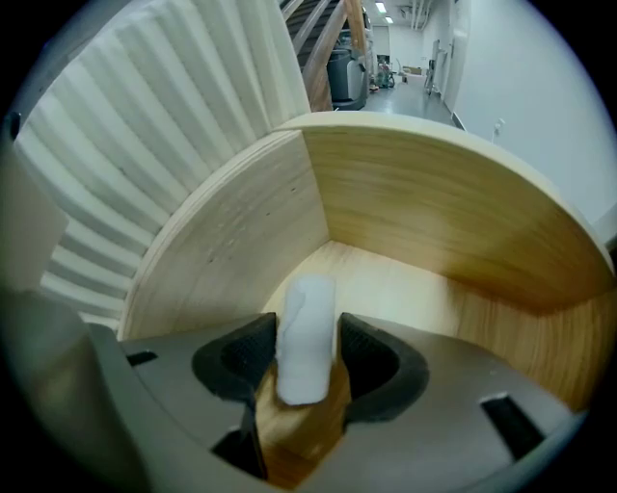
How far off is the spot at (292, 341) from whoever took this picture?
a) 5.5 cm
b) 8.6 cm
b
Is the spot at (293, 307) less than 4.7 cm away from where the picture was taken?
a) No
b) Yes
a
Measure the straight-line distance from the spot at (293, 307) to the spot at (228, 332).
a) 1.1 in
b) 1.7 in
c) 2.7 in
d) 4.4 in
b
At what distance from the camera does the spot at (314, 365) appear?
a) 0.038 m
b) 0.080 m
b
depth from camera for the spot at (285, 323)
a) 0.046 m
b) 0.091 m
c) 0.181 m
b
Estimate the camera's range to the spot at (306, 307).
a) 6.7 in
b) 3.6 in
b
